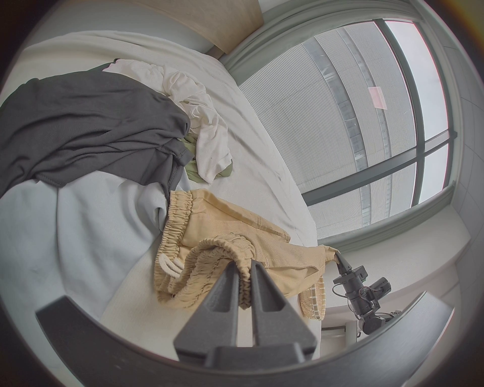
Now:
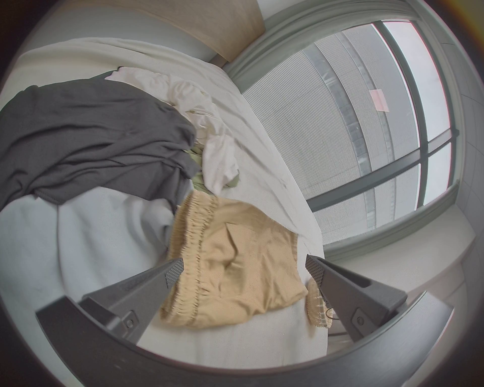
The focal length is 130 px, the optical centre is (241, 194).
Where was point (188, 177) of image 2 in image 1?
[182, 164]
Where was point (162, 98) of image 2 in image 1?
[157, 88]
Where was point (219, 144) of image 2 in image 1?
[212, 134]
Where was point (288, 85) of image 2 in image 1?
[286, 78]
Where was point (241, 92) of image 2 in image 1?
[238, 84]
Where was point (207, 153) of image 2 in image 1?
[200, 142]
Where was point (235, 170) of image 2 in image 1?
[228, 160]
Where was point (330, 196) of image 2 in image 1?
[325, 190]
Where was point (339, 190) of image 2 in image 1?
[335, 185]
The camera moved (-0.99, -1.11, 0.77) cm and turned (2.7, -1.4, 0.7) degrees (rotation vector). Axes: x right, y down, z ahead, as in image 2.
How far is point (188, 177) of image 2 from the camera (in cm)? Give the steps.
Match in image 1: (182, 164)
Lens distortion: small
With the camera's turn undone = (182, 164) rotated by (-2.7, 1.4, -0.7) degrees = (186, 171)
Parallax in y = 171 - 177 = -6 px, too small to triangulate
Depth by eye: about 18.4 cm
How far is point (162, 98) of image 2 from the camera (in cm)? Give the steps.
Match in image 1: (157, 88)
Lens distortion: too large to triangulate
Depth by eye: about 17.3 cm
